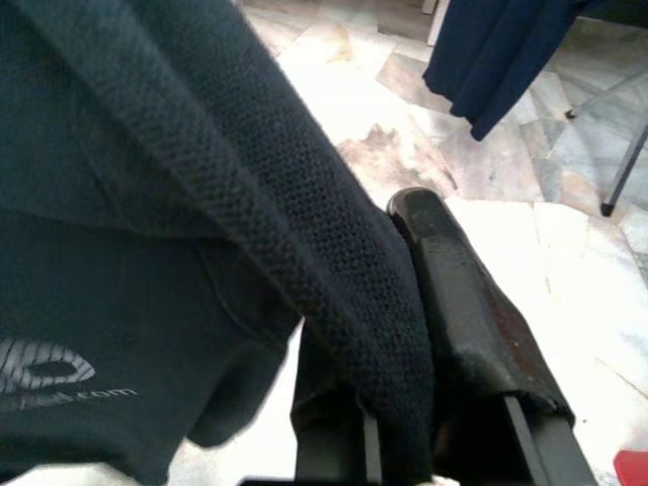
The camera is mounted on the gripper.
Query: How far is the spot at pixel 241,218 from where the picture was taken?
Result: 60 mm
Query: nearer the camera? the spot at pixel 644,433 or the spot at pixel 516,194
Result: the spot at pixel 644,433
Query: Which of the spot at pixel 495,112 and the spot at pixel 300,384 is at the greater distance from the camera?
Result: the spot at pixel 495,112
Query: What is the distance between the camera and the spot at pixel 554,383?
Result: 62 mm
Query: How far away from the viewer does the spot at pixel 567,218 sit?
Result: 1016 mm
